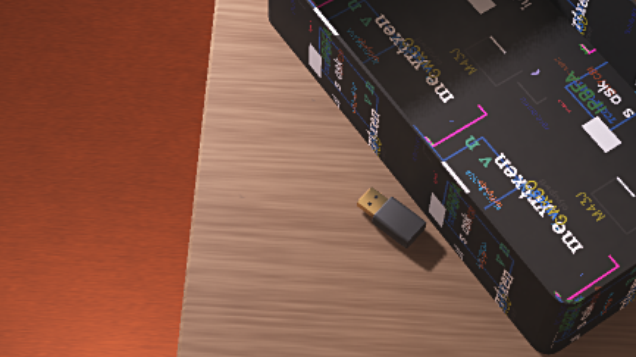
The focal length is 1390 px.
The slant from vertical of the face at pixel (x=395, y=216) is 90°.
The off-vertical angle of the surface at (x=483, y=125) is 90°.
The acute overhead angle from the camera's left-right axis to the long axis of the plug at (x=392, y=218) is 40°.
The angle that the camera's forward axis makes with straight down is 29°.
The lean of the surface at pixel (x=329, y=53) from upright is 0°.
